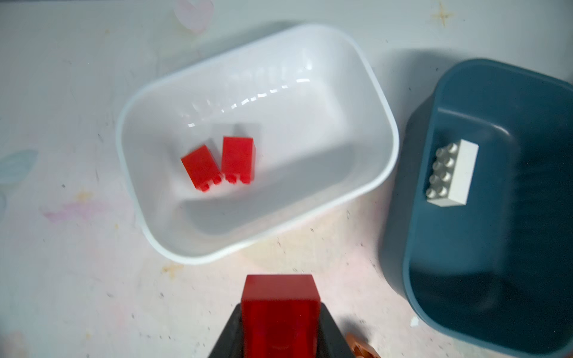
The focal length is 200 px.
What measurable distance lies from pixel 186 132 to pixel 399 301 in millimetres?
314

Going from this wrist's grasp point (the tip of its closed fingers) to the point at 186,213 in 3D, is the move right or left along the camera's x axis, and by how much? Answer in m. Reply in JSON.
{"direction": "left", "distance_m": 0.108}

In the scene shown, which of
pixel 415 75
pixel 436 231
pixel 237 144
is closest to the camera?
pixel 237 144

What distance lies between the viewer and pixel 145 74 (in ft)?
0.838

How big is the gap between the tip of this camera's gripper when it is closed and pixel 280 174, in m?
0.166

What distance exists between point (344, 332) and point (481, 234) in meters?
0.201

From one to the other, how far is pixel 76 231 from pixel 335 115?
33.3 centimetres

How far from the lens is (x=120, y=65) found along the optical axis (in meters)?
0.256

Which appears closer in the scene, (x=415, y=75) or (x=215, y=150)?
(x=215, y=150)

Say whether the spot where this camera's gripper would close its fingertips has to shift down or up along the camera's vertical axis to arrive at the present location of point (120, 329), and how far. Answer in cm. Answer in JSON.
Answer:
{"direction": "down", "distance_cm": 9.0}

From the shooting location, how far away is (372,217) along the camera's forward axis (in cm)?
24.4

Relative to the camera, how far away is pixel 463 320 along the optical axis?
21.1 centimetres

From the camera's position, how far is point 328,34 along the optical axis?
0.666 feet

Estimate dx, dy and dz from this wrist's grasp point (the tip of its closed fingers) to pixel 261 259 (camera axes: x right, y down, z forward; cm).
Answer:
(-2.0, 2.1, 14.1)

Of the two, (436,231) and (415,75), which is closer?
(436,231)

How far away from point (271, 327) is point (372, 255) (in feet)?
0.655

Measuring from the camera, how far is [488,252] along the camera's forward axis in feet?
0.790

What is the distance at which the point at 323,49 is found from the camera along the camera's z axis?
21.9 cm

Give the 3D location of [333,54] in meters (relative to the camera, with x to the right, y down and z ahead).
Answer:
(0.058, -0.141, 0.218)

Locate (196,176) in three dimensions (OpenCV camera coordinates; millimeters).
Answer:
(-93, -18, 225)

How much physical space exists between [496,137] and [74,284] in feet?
1.749

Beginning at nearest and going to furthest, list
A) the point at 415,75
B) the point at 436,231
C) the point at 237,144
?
the point at 237,144
the point at 436,231
the point at 415,75

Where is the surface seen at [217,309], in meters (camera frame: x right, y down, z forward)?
(-0.071, 0.123, 0.228)

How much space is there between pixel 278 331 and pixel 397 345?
0.770ft

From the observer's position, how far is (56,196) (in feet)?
0.775

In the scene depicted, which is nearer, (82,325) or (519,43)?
(82,325)

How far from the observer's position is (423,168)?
0.185m
